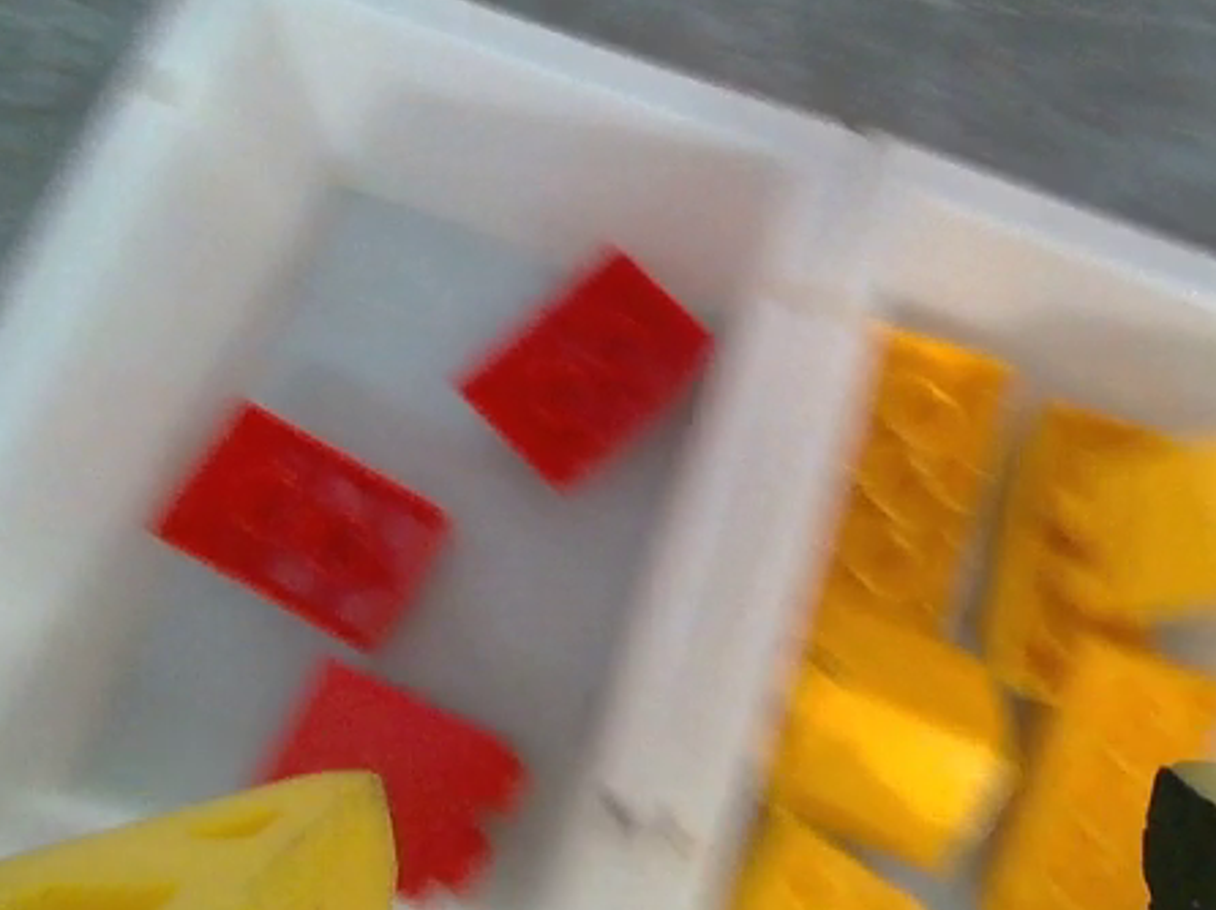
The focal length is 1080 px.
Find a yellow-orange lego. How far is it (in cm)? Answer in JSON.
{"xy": [1064, 889], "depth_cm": 21.8}
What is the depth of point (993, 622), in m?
0.230
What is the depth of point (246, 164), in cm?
20.4
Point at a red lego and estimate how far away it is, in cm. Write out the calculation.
Position in the image: (614, 350)
Edge pixels: (510, 442), (670, 298)
Span in pixels = √((670 − 510)² + (442 − 298)²) = 215 px
Physical span ≈ 4.5 cm
Distance from the camera = focal length × physical span ÷ span in pixels = 1080 × 4.5 ÷ 215 = 22.6 cm
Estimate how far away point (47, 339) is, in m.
0.165
